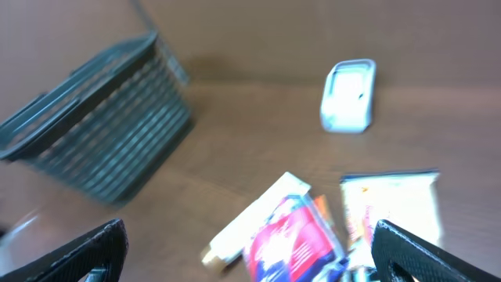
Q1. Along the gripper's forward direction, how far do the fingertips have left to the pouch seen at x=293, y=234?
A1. Estimated 18.9 centimetres.

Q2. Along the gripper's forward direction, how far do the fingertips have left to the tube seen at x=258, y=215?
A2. Estimated 27.6 centimetres.

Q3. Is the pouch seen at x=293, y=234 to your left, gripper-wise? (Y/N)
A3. N.

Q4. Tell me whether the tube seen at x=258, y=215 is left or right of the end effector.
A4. The answer is right.

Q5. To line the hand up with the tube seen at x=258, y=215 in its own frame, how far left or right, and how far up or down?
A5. Shift 1.6 centimetres right and 23.2 centimetres down.

